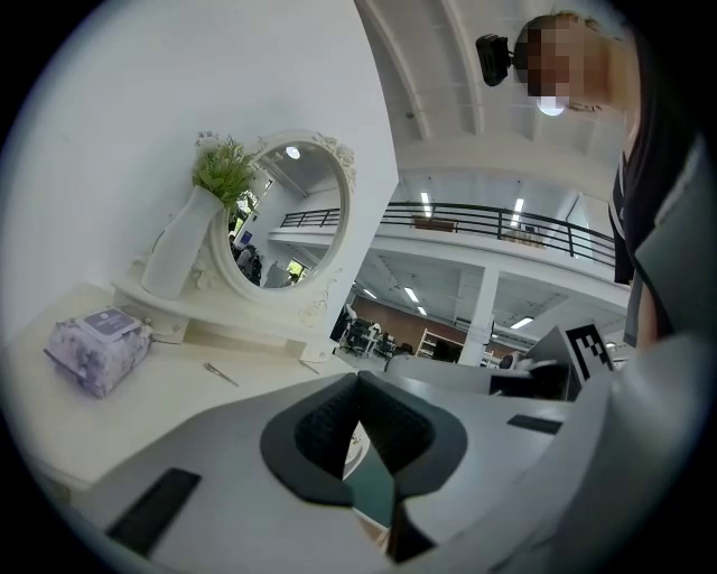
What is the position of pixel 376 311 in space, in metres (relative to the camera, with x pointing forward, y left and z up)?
(5.412, -0.660, -0.888)

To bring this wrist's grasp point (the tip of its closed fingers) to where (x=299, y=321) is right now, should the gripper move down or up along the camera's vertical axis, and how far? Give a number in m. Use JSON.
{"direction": "down", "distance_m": 0.101}

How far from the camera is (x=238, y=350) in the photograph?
15.86 inches

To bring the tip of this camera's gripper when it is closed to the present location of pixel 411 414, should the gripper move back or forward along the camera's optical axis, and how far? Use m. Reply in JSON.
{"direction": "back", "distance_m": 0.051}

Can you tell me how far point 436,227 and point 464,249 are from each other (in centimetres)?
86.3

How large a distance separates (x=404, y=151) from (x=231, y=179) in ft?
17.172

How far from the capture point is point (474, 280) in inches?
110.34

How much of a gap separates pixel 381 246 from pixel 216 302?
306.7 cm

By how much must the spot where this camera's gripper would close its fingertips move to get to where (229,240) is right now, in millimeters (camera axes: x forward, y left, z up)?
(282, 358, 173)

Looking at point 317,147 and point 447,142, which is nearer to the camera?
point 317,147

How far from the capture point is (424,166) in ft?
11.368

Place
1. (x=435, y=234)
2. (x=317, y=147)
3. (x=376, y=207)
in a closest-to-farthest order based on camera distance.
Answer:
(x=317, y=147)
(x=376, y=207)
(x=435, y=234)

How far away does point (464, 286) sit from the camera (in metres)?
3.229

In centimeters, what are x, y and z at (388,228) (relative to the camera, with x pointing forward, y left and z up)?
(328.6, -63.7, 112.8)

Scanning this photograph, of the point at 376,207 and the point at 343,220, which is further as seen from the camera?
the point at 376,207

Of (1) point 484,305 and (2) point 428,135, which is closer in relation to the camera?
(1) point 484,305

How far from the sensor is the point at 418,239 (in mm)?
2824

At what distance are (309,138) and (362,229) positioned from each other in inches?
19.26

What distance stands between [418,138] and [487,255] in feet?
12.817

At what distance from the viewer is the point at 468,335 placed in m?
1.966

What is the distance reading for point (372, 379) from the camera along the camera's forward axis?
0.092 metres

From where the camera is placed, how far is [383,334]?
5208 millimetres

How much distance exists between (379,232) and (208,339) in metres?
3.309

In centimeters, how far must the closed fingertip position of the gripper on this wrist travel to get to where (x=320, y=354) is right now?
58.6

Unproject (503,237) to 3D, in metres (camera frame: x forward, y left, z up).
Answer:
(2.345, -2.563, 0.817)

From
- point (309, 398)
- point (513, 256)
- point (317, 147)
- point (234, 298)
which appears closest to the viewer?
point (309, 398)

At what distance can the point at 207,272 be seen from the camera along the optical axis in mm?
369
